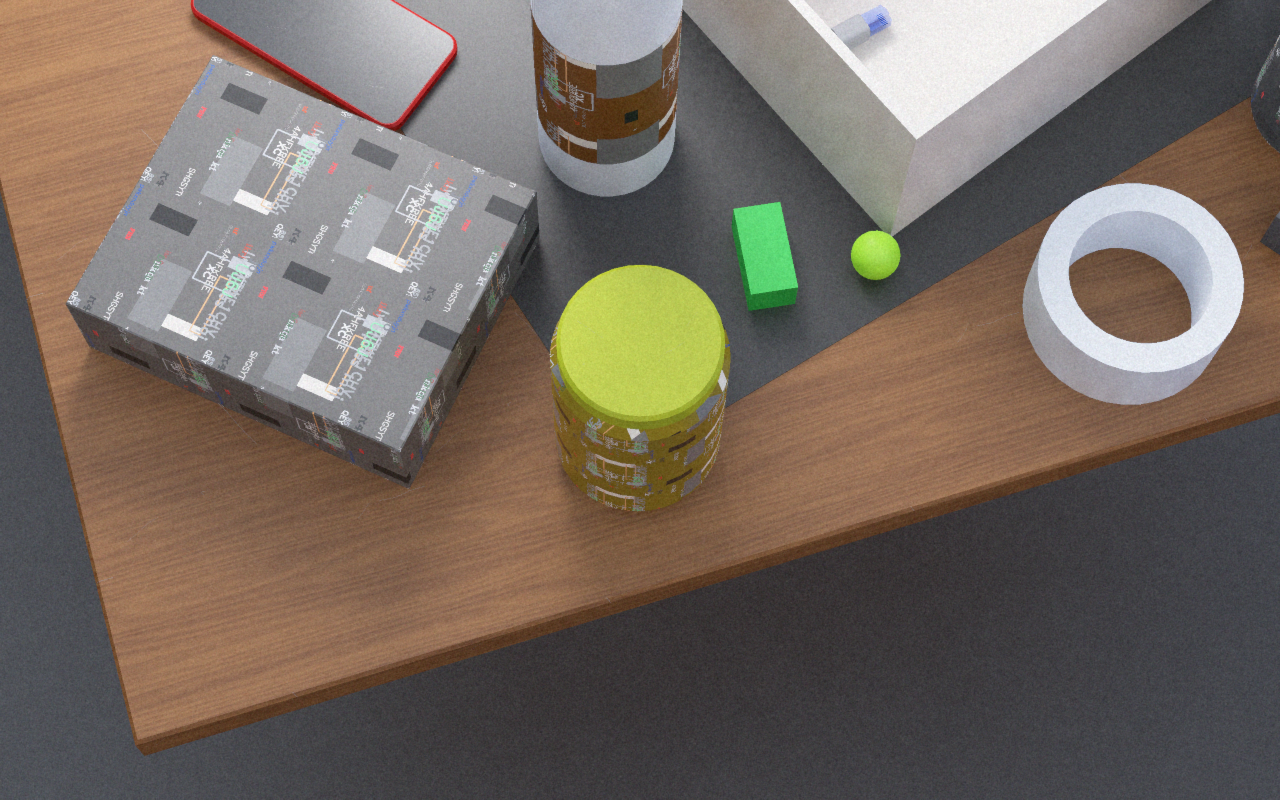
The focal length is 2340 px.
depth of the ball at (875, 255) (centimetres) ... 126
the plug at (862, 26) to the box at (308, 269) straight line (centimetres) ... 34
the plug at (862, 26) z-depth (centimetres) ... 132
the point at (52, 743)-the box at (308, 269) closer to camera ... box at (308, 269)
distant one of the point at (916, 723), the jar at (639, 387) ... point at (916, 723)
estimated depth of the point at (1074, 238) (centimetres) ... 124
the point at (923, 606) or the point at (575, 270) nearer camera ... point at (575, 270)
